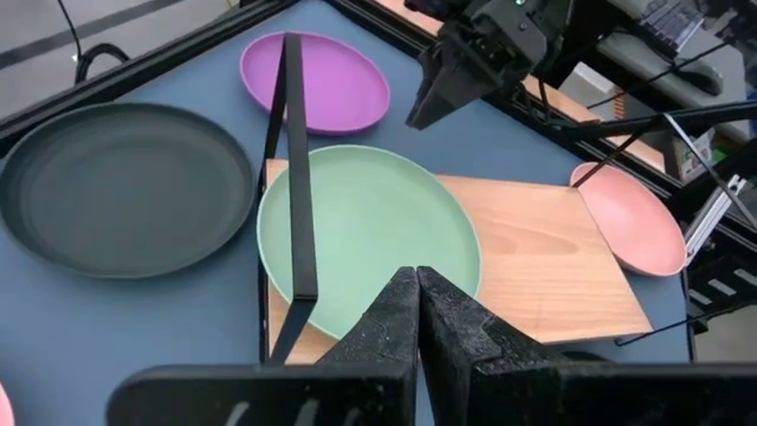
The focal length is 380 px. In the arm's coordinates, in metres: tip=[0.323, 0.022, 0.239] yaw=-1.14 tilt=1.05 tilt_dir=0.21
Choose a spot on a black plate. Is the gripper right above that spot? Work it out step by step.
Black plate: at (127, 179)
Going straight down, the gripper lands: below the image
Error right in the image: about -0.178 m
Error up in the image: about 0.194 m
Image right, in the arm's axes = (cos(yaw), sin(yaw)) = (cos(-1.14), sin(-1.14)) = (0.418, -0.909)
Image up, in the arm's axes = (-sin(yaw), cos(yaw)) = (0.909, 0.418)
Move = error right * image right + error up * image up = -0.178 * (0.418, -0.909) + 0.194 * (0.909, 0.418) = (0.102, 0.243) m
Goal = tip + move = (0.323, 0.022) + (0.102, 0.243) = (0.425, 0.265) m
Length of the move = sqrt(0.102^2 + 0.243^2) = 0.264 m
Lined up (within 0.02 m)? 0.264 >= 0.02, so no
